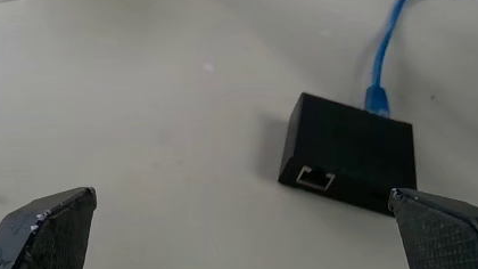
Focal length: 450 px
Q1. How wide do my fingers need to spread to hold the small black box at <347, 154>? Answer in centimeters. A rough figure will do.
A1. 5 cm

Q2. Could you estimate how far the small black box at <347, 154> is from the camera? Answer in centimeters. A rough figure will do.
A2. 18 cm

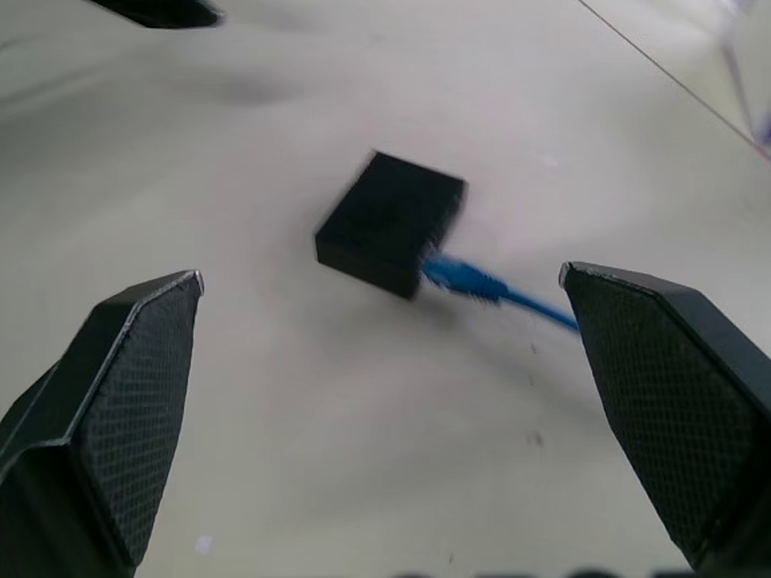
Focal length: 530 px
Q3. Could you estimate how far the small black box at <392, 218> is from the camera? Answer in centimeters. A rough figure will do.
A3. 20 cm

